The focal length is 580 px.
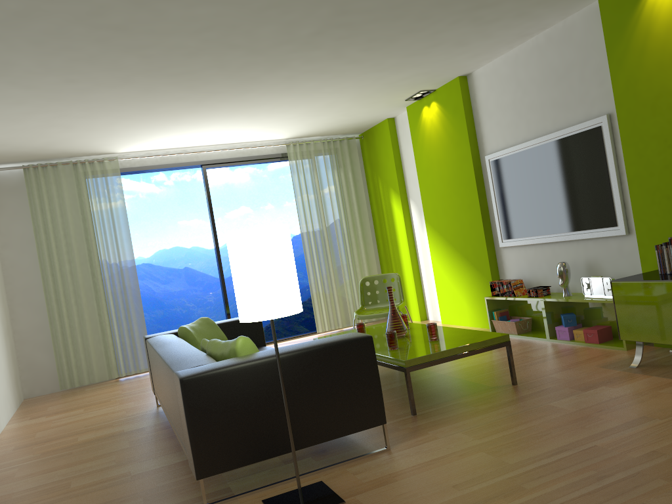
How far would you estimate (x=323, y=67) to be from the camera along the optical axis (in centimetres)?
494

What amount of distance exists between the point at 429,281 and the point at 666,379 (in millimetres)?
3910

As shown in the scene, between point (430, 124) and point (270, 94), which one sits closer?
point (270, 94)

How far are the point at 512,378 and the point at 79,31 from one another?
11.5ft

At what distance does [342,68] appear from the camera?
16.6ft

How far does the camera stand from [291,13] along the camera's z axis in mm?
3735

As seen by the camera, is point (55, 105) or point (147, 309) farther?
point (147, 309)

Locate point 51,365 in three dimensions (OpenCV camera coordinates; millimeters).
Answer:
(-3248, 1292, 6645)

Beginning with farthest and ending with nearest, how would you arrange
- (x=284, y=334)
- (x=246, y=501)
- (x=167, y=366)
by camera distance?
(x=284, y=334) → (x=167, y=366) → (x=246, y=501)

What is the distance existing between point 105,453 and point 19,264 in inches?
141

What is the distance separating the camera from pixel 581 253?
4.94 metres

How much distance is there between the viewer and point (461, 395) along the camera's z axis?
3872 mm

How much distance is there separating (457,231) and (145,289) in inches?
340

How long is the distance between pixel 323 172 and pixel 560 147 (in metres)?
3.61

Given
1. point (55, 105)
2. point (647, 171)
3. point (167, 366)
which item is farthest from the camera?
point (55, 105)

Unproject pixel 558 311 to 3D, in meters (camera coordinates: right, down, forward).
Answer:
(1.95, 0.52, 5.10)

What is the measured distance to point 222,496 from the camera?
2.83 metres

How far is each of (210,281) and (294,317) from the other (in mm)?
2145

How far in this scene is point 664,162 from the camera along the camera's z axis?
4.00 m

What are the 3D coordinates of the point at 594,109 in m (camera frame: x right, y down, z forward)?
(2.04, -1.13, 4.60)

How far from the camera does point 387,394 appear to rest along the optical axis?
4212 mm

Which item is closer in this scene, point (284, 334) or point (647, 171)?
point (647, 171)

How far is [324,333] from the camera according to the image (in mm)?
7853
